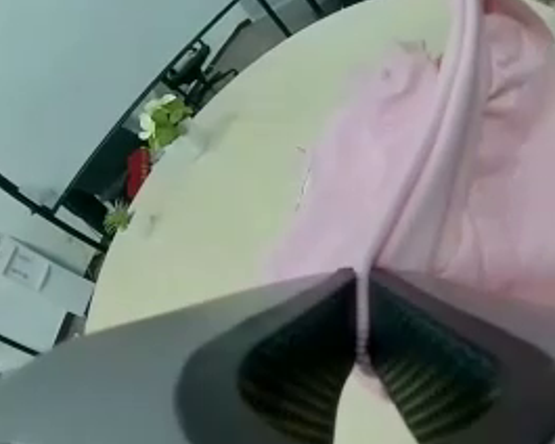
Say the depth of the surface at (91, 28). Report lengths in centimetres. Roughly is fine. Depth: 94 cm.
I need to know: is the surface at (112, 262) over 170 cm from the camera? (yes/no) no
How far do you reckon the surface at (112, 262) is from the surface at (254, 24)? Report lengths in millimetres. ~4346 mm
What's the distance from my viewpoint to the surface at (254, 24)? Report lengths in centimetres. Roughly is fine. Approximately 399 cm.
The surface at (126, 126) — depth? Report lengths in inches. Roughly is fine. Roughly 67 in from the viewpoint.
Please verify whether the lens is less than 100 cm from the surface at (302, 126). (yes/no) yes
